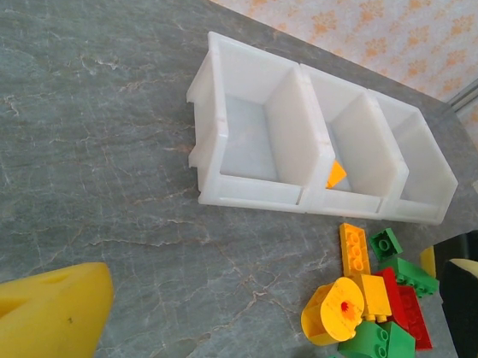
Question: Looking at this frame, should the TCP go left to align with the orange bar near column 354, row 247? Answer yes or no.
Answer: No.

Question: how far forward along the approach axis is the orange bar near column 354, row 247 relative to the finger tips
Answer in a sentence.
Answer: Projected onto the approach axis, the distance from the fingertips to the orange bar near column 354, row 247 comes to 23.4 centimetres.

